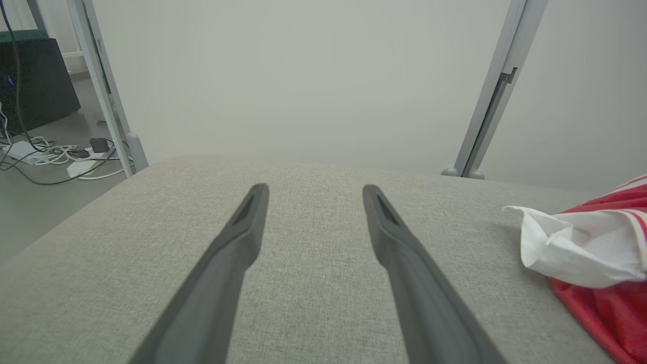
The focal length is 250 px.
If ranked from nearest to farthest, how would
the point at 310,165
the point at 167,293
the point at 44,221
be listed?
the point at 167,293 < the point at 310,165 < the point at 44,221

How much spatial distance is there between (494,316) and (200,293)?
0.702ft

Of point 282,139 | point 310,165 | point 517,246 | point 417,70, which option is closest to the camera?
point 517,246

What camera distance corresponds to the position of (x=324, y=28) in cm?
54.7

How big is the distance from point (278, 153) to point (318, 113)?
174 mm

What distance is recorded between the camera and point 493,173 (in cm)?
65.8

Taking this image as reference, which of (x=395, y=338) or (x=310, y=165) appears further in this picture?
(x=310, y=165)

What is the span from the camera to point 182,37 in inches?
23.61

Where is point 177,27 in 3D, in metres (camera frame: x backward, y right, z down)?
(-0.590, -0.352, -0.359)

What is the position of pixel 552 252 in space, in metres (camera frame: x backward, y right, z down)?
(-0.182, 0.175, 0.059)

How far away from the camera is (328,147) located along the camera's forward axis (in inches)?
27.19

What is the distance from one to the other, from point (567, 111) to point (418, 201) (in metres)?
0.540

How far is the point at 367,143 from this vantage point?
0.666 m

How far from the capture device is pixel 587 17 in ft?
1.505

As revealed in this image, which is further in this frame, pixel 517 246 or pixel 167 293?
pixel 517 246

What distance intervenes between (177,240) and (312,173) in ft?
0.642

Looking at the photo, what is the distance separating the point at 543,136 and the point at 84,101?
2.634m

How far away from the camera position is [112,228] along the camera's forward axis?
0.843ft

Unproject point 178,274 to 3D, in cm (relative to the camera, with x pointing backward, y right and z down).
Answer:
(-20.8, -12.3, 8.5)

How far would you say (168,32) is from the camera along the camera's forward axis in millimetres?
599

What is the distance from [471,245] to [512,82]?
49.6 centimetres

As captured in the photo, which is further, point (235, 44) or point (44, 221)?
point (44, 221)

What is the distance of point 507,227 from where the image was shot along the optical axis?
0.269 m
